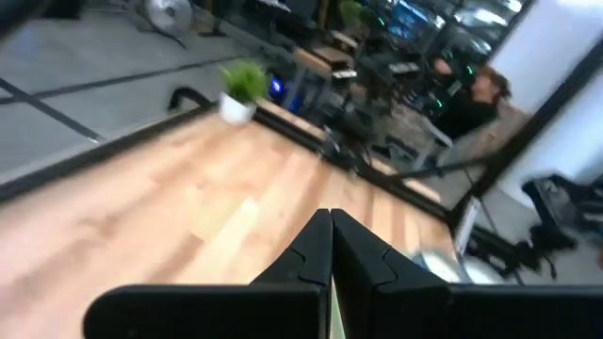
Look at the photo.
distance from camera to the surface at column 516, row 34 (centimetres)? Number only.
316.9
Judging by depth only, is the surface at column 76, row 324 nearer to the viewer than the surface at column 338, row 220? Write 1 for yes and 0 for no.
0
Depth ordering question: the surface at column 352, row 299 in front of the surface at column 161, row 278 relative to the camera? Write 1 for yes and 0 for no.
1
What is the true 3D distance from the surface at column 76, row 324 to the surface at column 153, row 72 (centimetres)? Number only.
263.9
